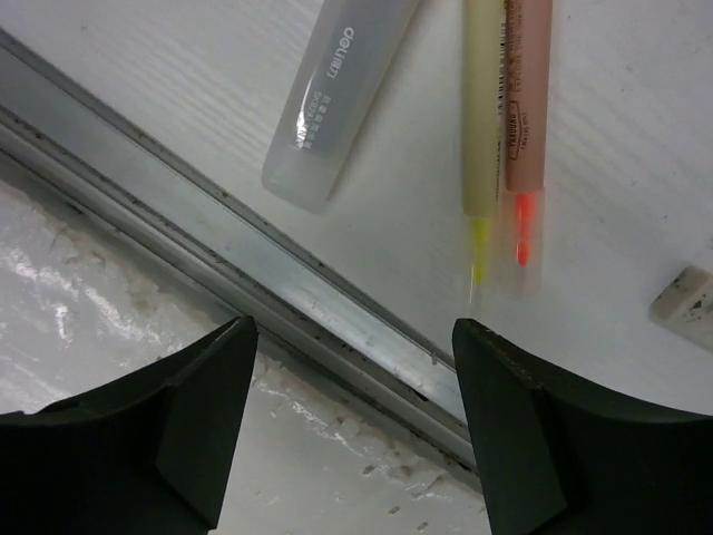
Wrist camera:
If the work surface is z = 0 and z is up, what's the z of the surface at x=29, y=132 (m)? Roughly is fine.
0.00 metres.
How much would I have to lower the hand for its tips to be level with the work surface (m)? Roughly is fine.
0.02 metres.
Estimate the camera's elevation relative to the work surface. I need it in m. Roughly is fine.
0.15 metres.
